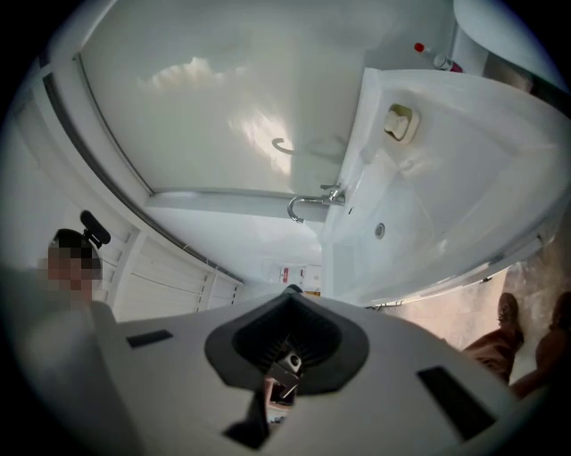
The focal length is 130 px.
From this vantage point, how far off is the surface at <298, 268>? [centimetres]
Its depth is about 172.2 centimetres.
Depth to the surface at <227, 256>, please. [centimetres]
Approximately 198.1 centimetres.
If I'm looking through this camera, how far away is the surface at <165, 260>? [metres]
Close to 1.577 metres.
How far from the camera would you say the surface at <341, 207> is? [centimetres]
It's roughly 62.7 centimetres from the lens.
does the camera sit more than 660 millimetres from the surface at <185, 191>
Yes
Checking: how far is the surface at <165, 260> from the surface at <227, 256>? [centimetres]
Straight line: 96.7 centimetres.
